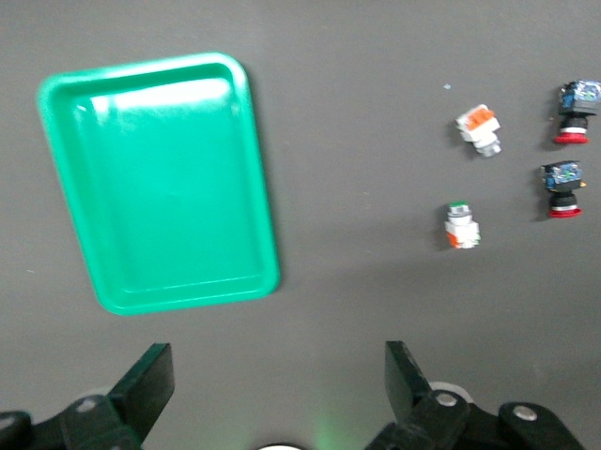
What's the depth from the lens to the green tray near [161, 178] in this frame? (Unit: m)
~0.504 m.
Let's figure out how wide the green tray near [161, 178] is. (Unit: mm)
~267 mm.
